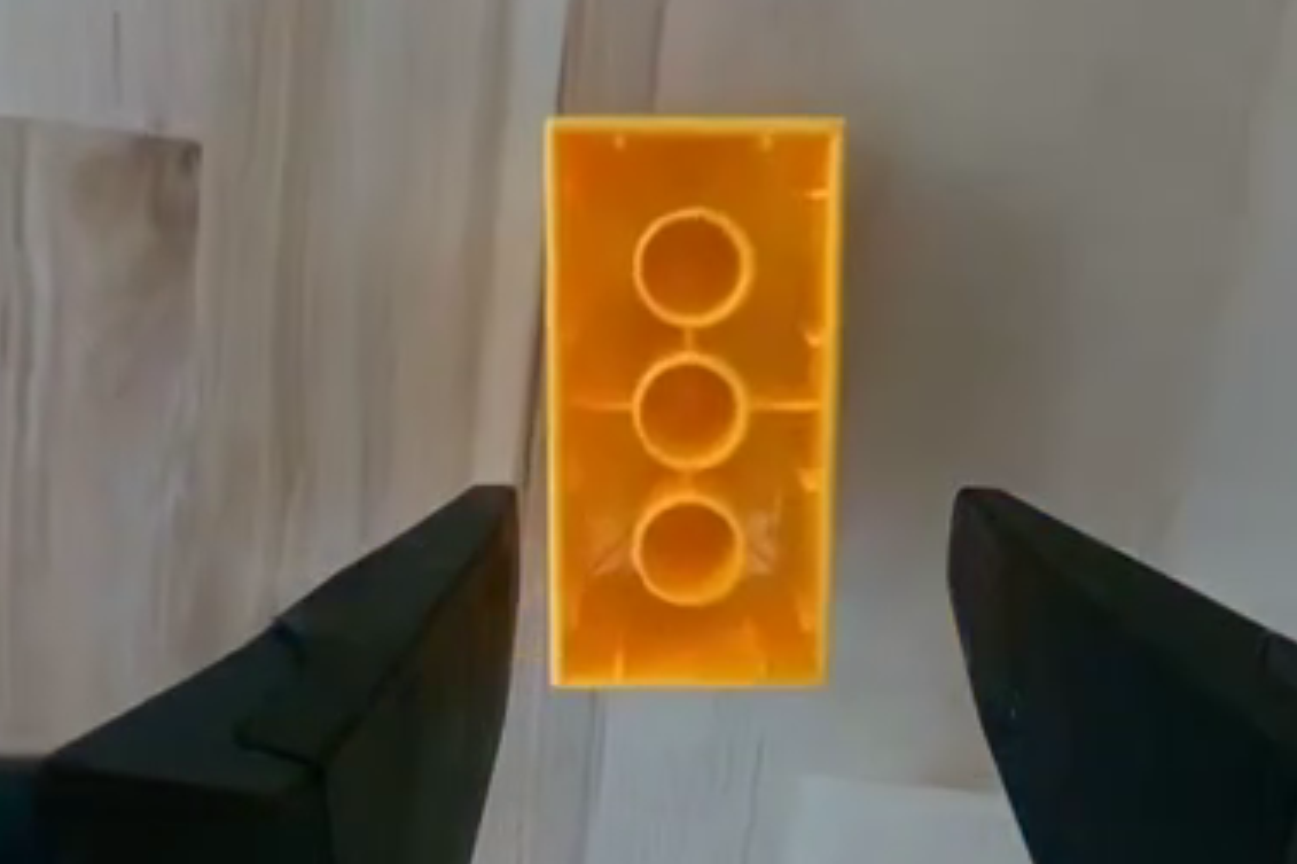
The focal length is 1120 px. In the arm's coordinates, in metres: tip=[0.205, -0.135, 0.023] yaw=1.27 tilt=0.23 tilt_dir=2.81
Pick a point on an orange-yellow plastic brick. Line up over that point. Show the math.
Orange-yellow plastic brick: pixel (693, 397)
Spot straight below the gripper: (743, 511)
Gap right in the image ≈ -0.005 m
Gap up in the image ≈ 0.012 m
Image right, in the arm's axes = (cos(yaw), sin(yaw)) = (cos(1.27), sin(1.27)) = (0.296, 0.955)
Image up, in the arm's axes = (-sin(yaw), cos(yaw)) = (-0.955, 0.296)
Move = gap right · image right + gap up · image up = -0.005 · (0.296, 0.955) + 0.012 · (-0.955, 0.296) = (-0.013, -0.001) m
Goal = tip + move = (0.205, -0.135) + (-0.013, -0.001) = (0.192, -0.136) m
Distance to move = √((-0.013)² + (-0.001)²) = 0.013 m
Lined up already (within 0.02 m)? 0.013 < 0.02, so yes
